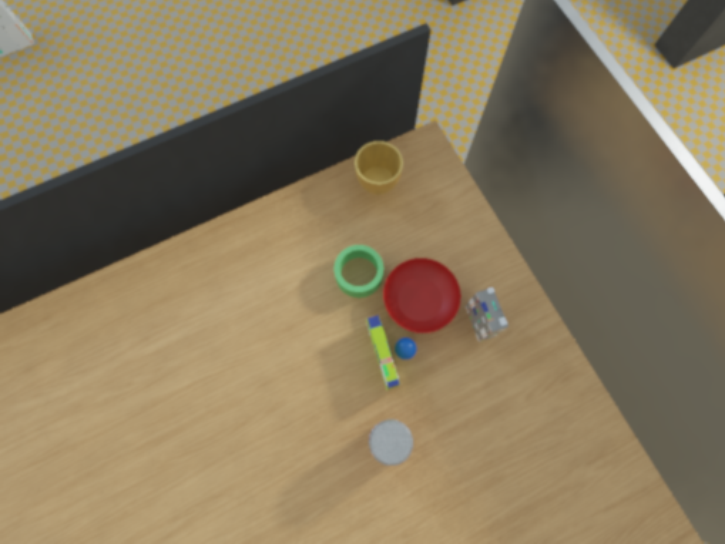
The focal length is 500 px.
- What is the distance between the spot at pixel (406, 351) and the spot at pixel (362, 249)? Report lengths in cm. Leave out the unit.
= 21.8
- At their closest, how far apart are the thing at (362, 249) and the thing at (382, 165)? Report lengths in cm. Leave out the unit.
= 12.4
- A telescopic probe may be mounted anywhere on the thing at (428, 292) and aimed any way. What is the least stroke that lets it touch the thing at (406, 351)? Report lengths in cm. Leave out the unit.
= 1.4
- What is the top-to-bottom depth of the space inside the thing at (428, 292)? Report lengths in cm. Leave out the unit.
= 4.0
